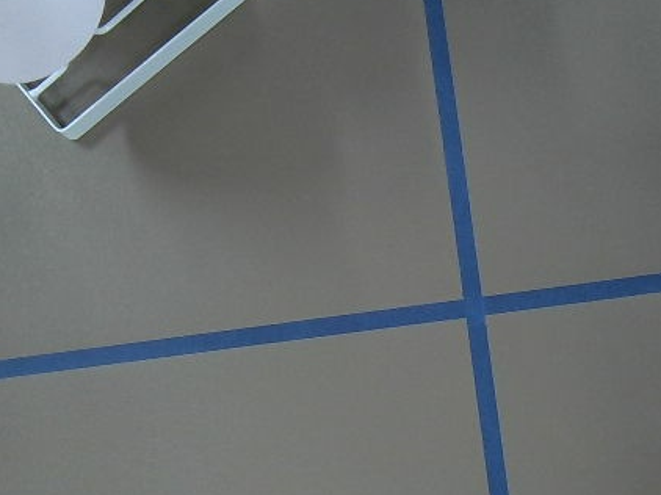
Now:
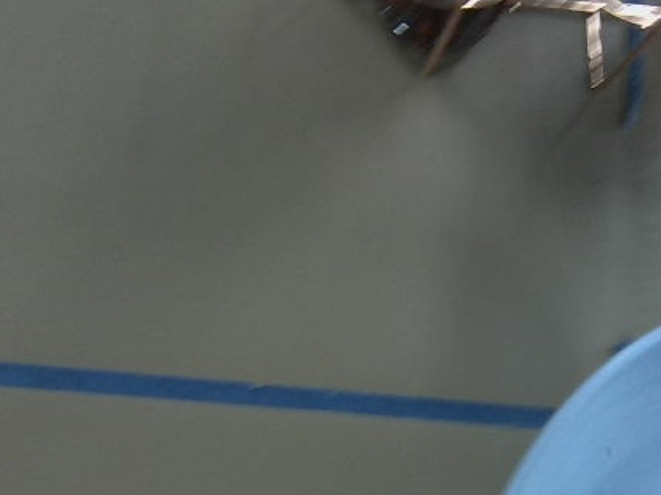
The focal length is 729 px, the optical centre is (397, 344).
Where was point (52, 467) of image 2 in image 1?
out of view
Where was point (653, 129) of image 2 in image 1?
out of view
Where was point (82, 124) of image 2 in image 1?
out of view
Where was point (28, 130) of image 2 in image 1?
out of view
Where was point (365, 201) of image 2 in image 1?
out of view
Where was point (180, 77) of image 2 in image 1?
out of view
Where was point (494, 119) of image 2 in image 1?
out of view
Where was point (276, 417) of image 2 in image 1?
out of view
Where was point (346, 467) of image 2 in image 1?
out of view
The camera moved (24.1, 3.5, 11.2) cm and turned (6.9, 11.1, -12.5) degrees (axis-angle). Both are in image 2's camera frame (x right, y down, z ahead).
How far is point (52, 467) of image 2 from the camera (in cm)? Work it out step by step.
Same point in image 1: out of view, so can't triangulate
Depth by eye ≈ 28.7 cm
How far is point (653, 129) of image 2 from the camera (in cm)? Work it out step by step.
Same point in image 1: out of view, so can't triangulate
Depth by eye ≈ 35.6 cm
